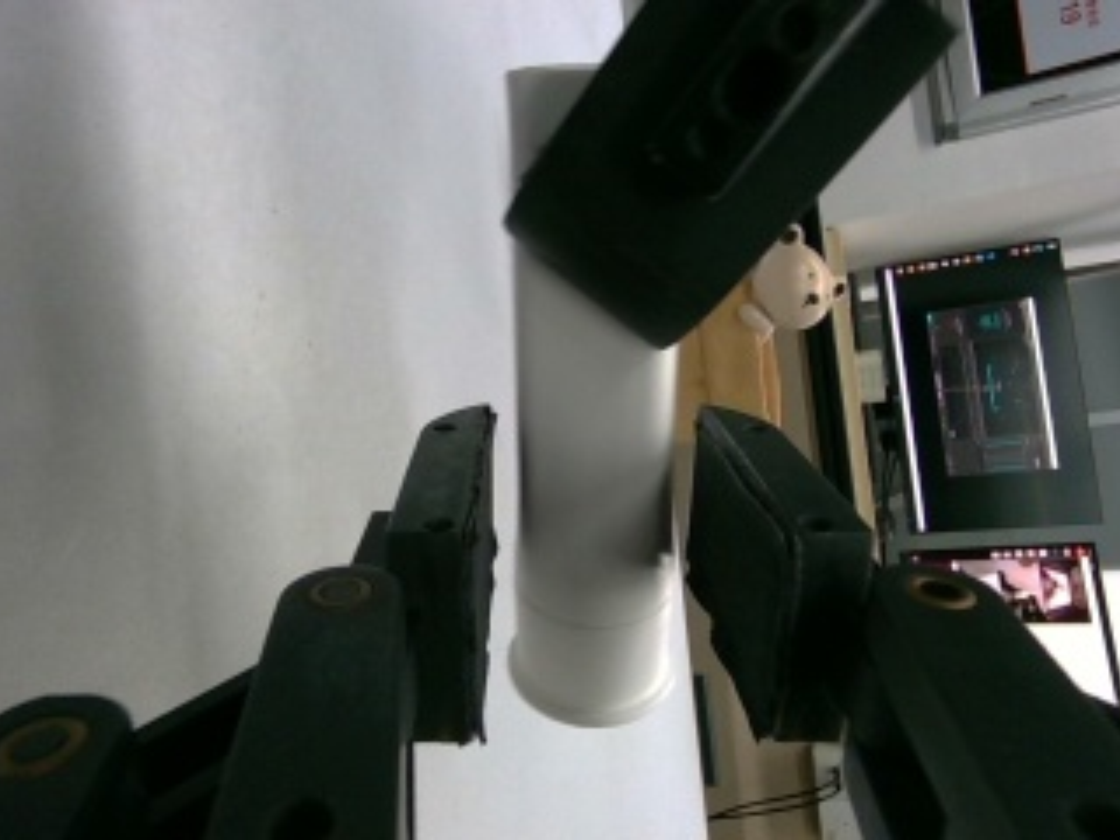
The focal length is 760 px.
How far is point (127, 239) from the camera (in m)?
0.12
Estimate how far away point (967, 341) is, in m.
1.64
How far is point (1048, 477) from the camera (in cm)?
160.2
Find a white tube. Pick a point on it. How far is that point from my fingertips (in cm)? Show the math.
Where the fingertips would meet: pixel (590, 463), depth ≈ 11.2 cm
White tube: pixel (596, 383), depth ≈ 8.1 cm
Ahead = object depth − fingertip depth = 8.1 − 11.2 = -3.1 cm
Right of the fingertips ≈ -0.2 cm
Down from the fingertips ≈ -1.0 cm
Distance = √(ahead² + right² + down²) = √((-3.1)² + (-0.2)² + (-1.0)²) = 3.3 cm
